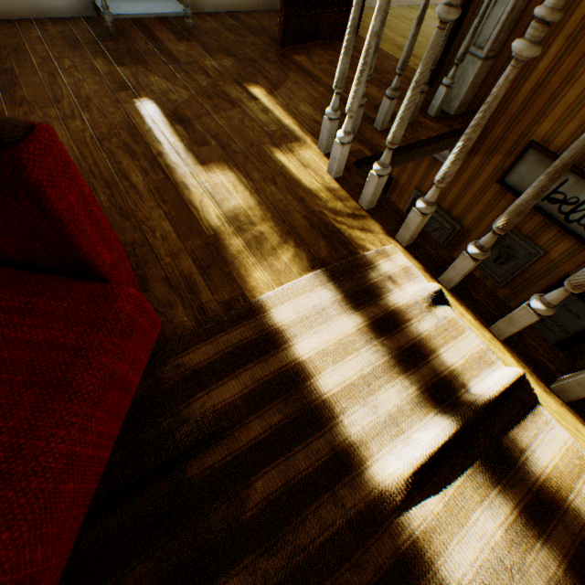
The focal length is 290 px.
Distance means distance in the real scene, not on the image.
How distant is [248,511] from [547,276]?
11.1 ft

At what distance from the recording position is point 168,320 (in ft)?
4.17

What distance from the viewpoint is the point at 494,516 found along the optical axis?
1.00m

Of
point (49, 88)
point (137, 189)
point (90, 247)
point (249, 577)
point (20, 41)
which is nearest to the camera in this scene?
point (90, 247)

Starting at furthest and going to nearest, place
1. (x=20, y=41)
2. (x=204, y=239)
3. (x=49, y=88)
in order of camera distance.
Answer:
(x=20, y=41) > (x=49, y=88) > (x=204, y=239)

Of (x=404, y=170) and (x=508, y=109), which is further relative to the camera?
(x=404, y=170)

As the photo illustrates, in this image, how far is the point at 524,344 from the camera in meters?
1.44

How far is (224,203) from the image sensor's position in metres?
1.71

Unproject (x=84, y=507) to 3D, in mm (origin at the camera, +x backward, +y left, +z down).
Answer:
(-629, 447, 463)

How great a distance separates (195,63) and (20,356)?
3.03 m

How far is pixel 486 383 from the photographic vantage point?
125 centimetres

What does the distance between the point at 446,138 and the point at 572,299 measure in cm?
192

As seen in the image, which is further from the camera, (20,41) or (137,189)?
(20,41)

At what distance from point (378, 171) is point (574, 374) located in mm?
1312

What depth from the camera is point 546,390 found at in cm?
131

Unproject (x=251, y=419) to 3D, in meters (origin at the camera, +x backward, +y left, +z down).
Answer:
(-1.07, 0.15, 0.46)

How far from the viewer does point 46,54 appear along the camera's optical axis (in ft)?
7.88

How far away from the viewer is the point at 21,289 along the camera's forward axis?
69 cm

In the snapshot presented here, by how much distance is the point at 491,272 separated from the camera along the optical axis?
129 inches

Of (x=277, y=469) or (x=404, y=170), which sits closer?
(x=277, y=469)

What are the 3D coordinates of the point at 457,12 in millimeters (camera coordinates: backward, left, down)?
(-1079, -609, -1034)

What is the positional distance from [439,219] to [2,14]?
4746mm

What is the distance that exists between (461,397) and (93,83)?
3192mm
